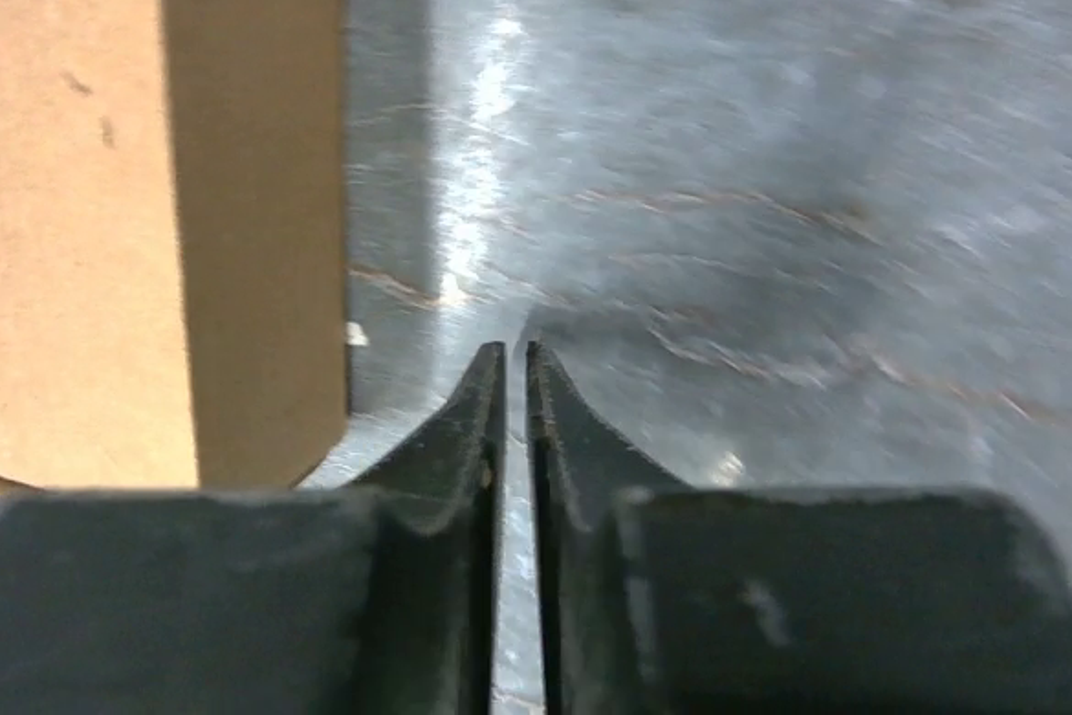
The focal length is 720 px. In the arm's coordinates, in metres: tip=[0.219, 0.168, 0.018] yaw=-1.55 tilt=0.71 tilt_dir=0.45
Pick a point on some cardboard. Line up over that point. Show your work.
Cardboard: pixel (143, 321)
Spot straight below the gripper: (528, 348)
Gap right in the image: about -0.050 m
Gap up in the image: about 0.018 m
Image right, in the arm's axes = (cos(yaw), sin(yaw)) = (cos(-1.55), sin(-1.55)) = (0.021, -1.000)
Image up, in the arm's axes = (-sin(yaw), cos(yaw)) = (1.000, 0.021)
Move = gap right * image right + gap up * image up = -0.050 * (0.021, -1.000) + 0.018 * (1.000, 0.021) = (0.017, 0.050) m
New position = tip + move = (0.219, 0.168) + (0.017, 0.050) = (0.236, 0.218) m
Length of the move = sqrt(0.017^2 + 0.050^2) = 0.053 m
Already lined up (within 0.02 m)? 0.053 >= 0.02, so no
